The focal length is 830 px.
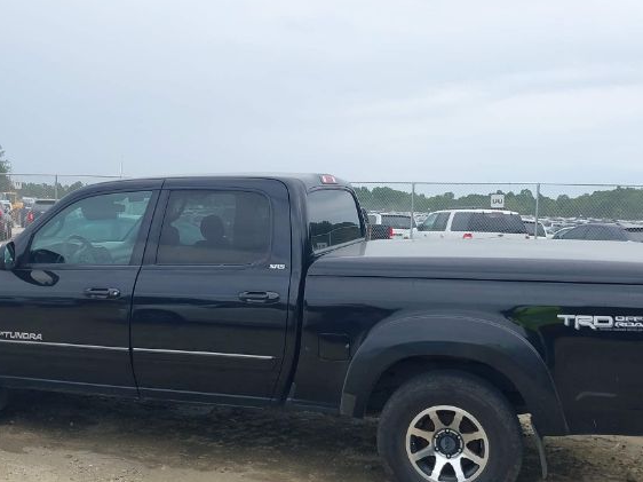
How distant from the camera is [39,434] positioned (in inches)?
225

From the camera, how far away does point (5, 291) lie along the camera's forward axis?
5.45m

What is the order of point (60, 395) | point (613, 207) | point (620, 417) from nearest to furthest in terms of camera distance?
point (620, 417) → point (60, 395) → point (613, 207)

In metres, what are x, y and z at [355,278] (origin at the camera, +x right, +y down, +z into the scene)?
(0.19, 0.21, 4.69)

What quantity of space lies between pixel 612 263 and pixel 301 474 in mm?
2211

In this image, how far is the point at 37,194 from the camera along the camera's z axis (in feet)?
88.9

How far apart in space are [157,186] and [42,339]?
1254mm

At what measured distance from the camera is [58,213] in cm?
549

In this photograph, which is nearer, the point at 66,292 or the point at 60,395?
the point at 66,292

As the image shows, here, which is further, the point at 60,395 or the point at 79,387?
the point at 60,395

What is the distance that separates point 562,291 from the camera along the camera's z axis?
14.3ft

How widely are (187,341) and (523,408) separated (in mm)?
2000

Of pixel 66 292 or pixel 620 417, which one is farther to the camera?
pixel 66 292

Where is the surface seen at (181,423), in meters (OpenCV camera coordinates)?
(-1.04, 1.35, 6.05)

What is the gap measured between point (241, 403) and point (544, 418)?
1.76m

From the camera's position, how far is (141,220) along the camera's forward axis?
5.32 metres

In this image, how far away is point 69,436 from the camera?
569cm

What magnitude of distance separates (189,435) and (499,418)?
2.37 metres

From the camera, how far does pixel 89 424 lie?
5991 millimetres

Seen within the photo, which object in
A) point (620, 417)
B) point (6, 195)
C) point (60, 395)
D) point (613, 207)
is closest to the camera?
point (620, 417)

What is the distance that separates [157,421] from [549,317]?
3102mm

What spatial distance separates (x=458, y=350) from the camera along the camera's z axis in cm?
439

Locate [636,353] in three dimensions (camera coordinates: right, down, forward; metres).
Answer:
(1.59, 0.57, 4.24)
